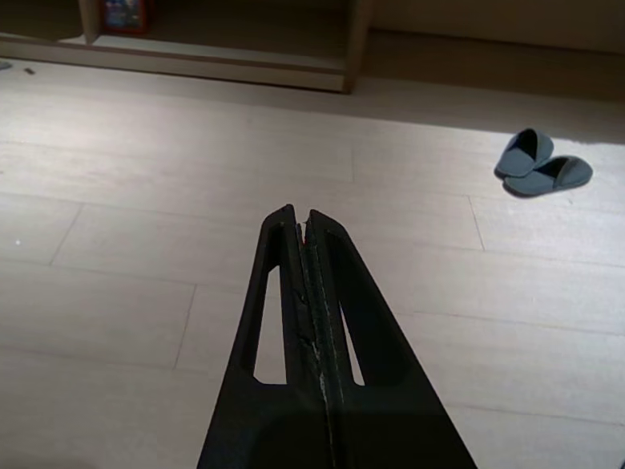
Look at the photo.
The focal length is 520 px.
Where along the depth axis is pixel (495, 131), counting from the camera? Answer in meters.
1.567 meters
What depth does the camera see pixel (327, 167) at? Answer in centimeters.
133.5 centimeters
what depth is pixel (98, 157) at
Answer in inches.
49.1 inches
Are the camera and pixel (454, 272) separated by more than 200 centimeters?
nope
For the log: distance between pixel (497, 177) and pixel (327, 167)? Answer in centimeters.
44.4 centimeters
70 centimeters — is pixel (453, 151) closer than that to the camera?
nope
